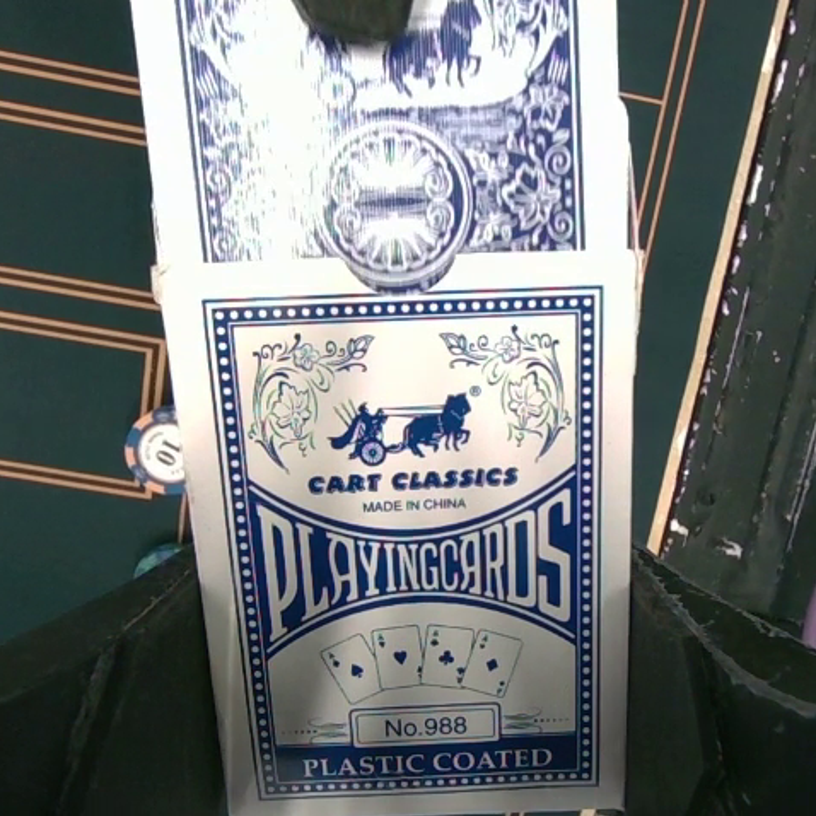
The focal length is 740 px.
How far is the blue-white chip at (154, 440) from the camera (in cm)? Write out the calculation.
Actual size ≈ 3.7 cm
Endpoints: (154, 410), (154, 490)
Size in pixels = 490 - 410 = 80 px
Distance = focal length · actual size / size in pixels = 740 · 3.7 / 80 = 34.2 cm
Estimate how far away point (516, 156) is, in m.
0.10
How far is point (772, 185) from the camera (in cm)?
33.7
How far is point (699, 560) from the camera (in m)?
0.37
